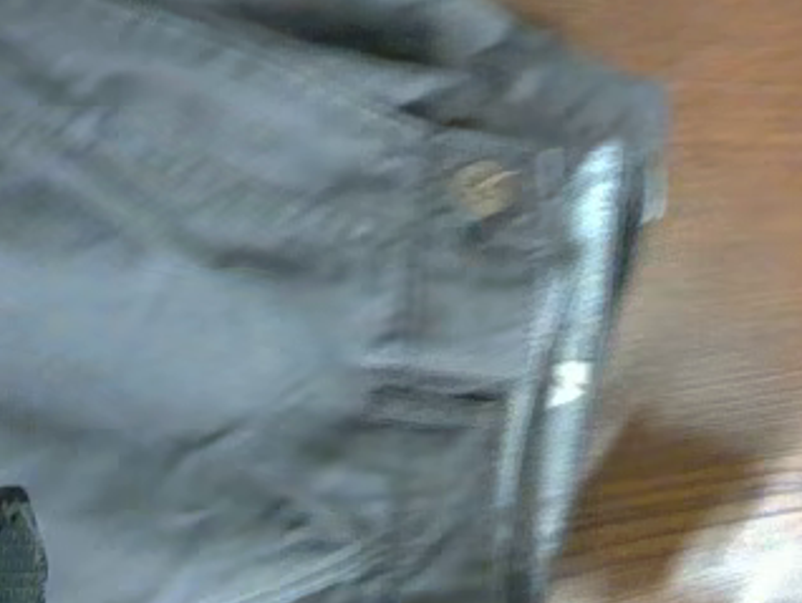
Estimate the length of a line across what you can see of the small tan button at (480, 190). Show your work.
True size ≈ 2.1 cm
Edges: (452, 190), (515, 190)
Size in pixels = 515 - 452 = 63 px
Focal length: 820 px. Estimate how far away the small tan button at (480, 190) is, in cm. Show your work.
Distance = focal length · true size / size in pixels = 820 · 2.1 / 63 = 27.3 cm
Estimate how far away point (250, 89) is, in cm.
24.0
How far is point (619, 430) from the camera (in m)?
0.349
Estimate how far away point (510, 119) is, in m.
0.268
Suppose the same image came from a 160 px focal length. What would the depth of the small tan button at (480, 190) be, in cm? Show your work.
Distance = focal length · true size / size in pixels = 160 · 2.1 / 63 = 5.3 cm
